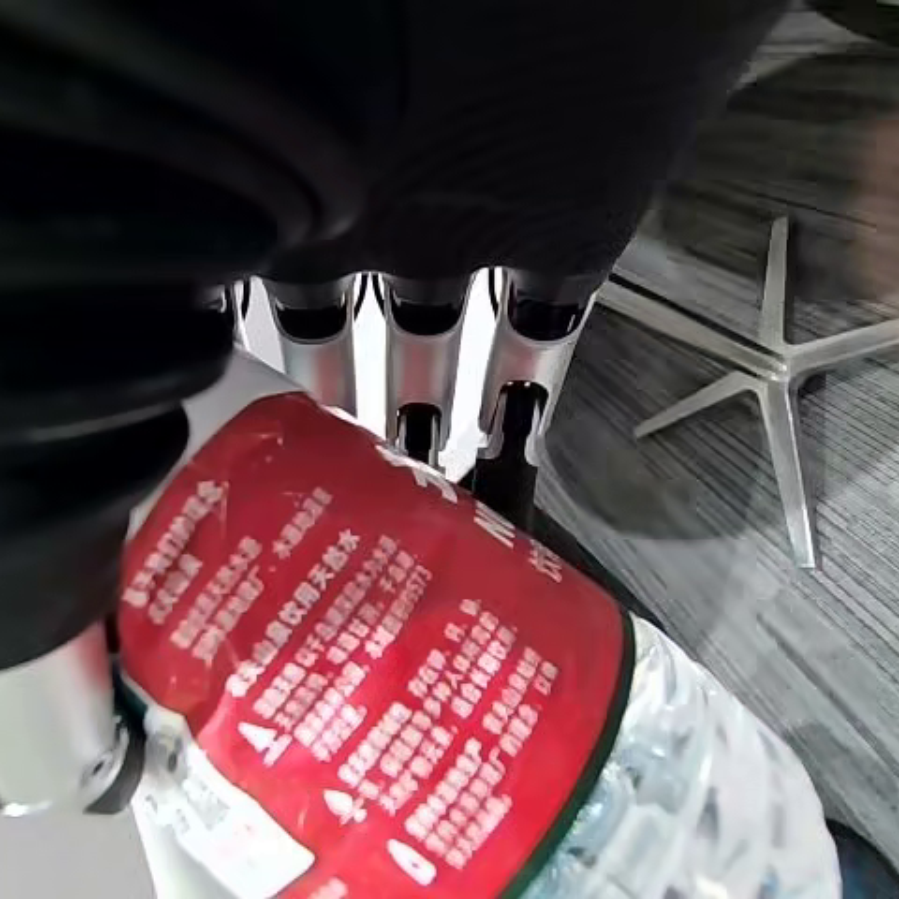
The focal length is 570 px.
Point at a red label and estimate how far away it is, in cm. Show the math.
Location: (394, 669)
Opposite edges: (259, 801), (470, 498)
Span in pixels = sqrt((470 - 259)^2 + (801 - 498)^2) = 369 px
Real span: about 5.1 cm
Depth = focal length * real span / span in pixels = 570 * 5.1 / 369 = 7.9 cm
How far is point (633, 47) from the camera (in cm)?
4.6
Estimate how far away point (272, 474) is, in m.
0.08
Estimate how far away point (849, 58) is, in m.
0.70
